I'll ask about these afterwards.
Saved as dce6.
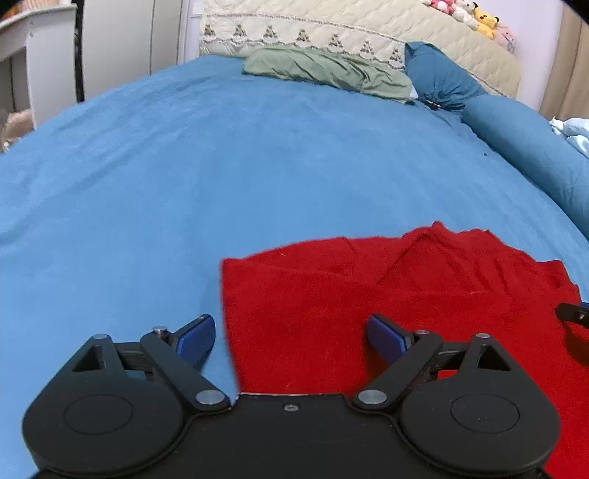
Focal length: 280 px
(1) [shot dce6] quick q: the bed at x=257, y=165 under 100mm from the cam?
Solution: no
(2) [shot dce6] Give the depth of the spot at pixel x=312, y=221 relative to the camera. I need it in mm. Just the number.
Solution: 223
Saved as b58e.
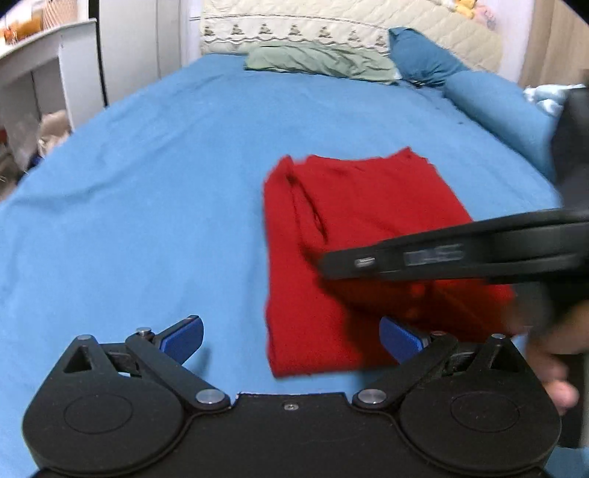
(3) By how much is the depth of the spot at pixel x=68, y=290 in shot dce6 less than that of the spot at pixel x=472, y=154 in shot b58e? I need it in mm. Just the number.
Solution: 348
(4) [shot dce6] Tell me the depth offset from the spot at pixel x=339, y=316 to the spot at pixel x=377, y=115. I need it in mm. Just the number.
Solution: 415
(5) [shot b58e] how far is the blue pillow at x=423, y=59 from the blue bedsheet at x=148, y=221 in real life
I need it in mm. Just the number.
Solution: 1427
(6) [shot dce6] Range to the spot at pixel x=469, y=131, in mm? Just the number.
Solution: 740
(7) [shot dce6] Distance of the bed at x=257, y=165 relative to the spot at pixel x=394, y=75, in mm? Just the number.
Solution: 882
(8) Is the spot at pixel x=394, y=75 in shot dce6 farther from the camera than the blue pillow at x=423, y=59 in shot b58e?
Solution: no
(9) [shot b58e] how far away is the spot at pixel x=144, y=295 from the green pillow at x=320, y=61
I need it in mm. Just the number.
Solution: 1079
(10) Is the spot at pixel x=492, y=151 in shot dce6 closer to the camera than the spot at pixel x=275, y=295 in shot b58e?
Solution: no
